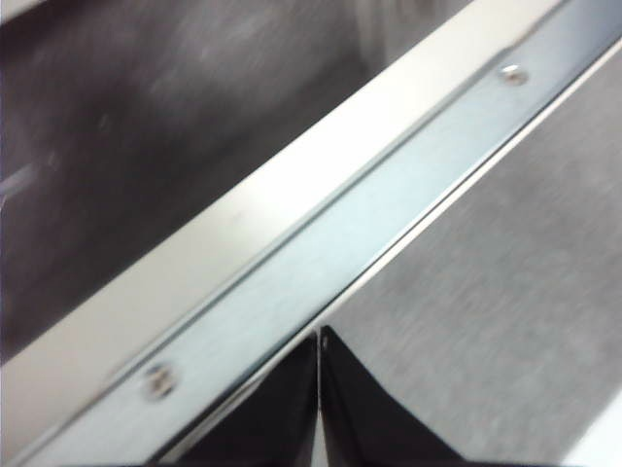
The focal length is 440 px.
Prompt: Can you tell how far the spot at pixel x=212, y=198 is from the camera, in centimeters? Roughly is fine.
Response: 22cm

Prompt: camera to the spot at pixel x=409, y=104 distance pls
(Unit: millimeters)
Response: 137mm

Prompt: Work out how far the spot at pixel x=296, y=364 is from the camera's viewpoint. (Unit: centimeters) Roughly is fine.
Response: 10cm

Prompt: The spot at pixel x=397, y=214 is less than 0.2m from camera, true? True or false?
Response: True

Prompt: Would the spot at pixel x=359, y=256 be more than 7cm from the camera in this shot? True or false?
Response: True

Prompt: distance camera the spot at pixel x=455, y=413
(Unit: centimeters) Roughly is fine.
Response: 20cm

